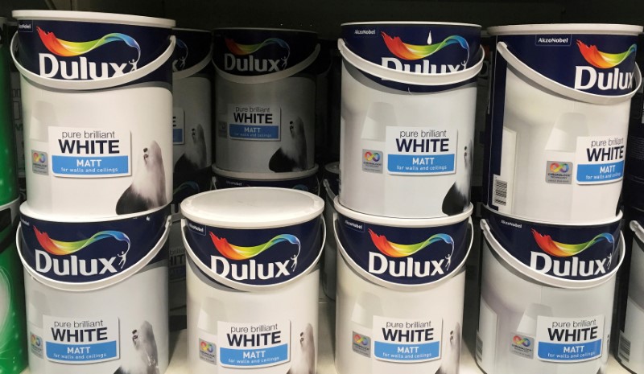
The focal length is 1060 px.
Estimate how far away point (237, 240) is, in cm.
125.6
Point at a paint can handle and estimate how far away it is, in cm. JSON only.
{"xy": [97, 82], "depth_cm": 124.7}
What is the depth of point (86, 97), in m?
1.250
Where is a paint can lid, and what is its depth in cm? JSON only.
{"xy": [93, 17], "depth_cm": 122.9}
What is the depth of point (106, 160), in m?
1.268
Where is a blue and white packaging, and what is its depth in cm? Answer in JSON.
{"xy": [95, 112], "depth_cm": 125.5}
